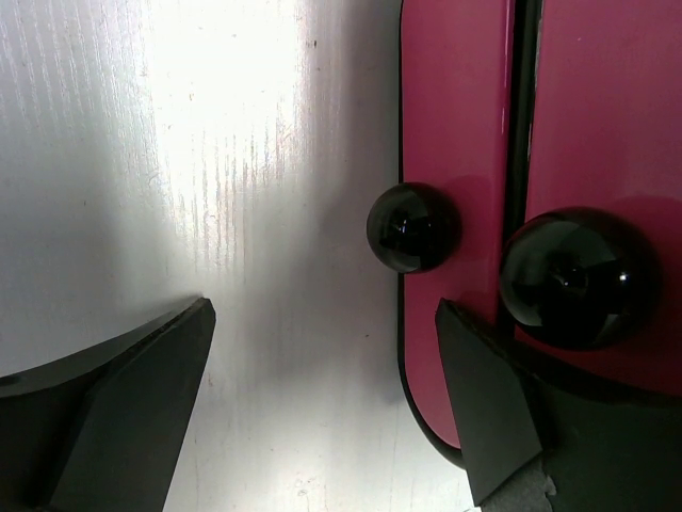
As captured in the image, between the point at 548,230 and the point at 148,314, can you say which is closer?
the point at 548,230

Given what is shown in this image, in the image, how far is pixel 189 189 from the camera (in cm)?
13.7

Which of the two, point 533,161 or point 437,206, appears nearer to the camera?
point 533,161

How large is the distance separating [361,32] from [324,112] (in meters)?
0.031

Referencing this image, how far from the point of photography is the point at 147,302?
140 mm

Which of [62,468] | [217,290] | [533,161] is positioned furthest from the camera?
[217,290]

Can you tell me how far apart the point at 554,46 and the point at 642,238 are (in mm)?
48

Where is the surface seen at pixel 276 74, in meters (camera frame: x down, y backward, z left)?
(-0.063, -0.140, 0.022)

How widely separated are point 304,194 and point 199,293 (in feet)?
0.170

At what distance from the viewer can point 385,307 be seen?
0.185m

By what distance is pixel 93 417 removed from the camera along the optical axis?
0.257 ft

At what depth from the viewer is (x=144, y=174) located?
13.0 cm

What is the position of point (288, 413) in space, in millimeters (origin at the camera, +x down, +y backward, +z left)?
(64, -176, 23)

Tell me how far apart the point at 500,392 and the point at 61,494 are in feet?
0.288

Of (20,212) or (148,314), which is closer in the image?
(20,212)

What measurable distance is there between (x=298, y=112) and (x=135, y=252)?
0.073 metres

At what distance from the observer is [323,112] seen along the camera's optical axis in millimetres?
150

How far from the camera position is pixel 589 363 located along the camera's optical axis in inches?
3.84

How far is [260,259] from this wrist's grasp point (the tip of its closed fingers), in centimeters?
3.0

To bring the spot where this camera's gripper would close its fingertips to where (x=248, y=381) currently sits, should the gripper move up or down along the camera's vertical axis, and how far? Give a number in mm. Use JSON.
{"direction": "down", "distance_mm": 30}

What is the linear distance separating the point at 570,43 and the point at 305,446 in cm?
17.4

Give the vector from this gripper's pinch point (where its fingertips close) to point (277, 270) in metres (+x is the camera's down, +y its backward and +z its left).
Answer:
(-0.014, -0.009, 0.018)

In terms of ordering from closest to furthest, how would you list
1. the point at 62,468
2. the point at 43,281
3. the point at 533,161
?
the point at 62,468, the point at 533,161, the point at 43,281

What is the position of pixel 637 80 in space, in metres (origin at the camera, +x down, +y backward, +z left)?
(-0.036, -0.081, -0.058)

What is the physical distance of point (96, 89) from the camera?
0.119 metres

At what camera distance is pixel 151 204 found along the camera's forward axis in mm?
133

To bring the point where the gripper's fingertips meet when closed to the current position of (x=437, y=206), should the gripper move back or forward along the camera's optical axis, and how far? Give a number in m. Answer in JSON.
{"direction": "back", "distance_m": 0.019}
